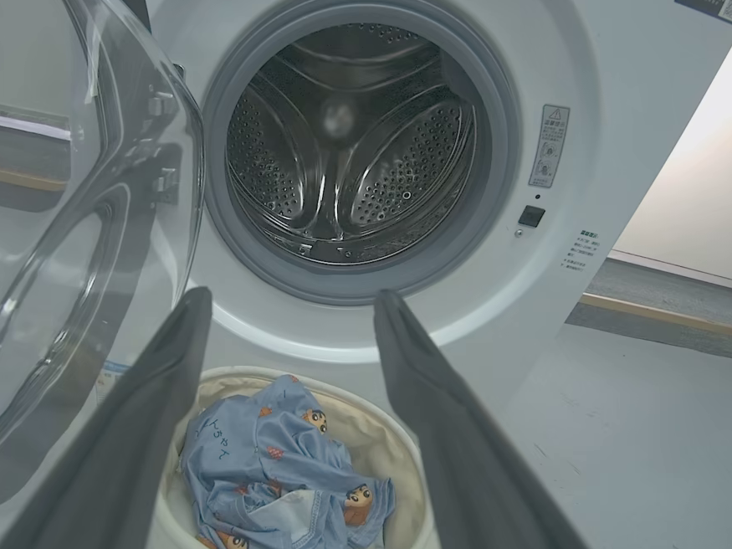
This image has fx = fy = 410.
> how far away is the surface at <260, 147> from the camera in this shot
71.9 centimetres.
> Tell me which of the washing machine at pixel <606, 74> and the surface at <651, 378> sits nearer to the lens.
The washing machine at pixel <606, 74>.
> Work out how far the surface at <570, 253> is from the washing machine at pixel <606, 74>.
18.7 centimetres.
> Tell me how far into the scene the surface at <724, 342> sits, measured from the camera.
143.6 centimetres.
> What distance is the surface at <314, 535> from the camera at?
41.6 centimetres.
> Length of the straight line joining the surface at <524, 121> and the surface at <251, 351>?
41.1 centimetres.
